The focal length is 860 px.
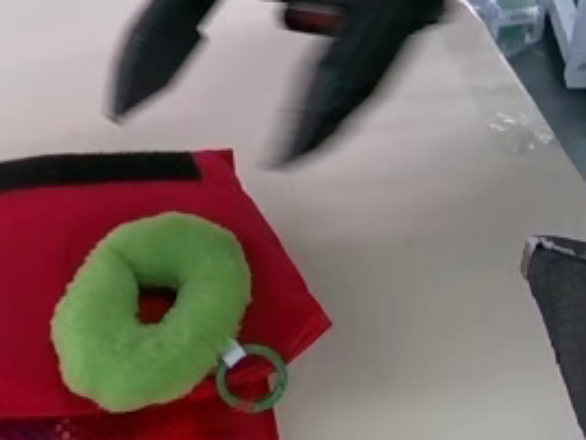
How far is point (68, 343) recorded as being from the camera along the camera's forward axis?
0.273 metres

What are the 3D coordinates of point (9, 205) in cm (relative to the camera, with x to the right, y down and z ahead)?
(-11.8, -0.6, 34.4)

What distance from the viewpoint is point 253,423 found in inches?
11.65

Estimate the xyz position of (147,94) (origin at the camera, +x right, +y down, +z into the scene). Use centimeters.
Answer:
(-5.5, -4.7, 31.7)

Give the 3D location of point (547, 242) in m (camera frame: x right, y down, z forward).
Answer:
(0.030, 0.003, 0.108)

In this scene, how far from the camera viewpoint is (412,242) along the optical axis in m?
0.373

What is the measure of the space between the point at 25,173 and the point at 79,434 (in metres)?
0.126

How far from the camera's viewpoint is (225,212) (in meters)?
0.341

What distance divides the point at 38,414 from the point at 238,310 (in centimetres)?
7.6

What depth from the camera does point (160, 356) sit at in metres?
0.271

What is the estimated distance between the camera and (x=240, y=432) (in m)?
0.292

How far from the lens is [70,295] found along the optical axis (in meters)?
0.284

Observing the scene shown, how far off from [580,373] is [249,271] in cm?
21.0

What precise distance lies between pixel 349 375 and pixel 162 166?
11.5cm

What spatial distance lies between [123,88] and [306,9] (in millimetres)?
72

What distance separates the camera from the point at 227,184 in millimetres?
356

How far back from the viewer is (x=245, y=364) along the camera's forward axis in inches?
11.32
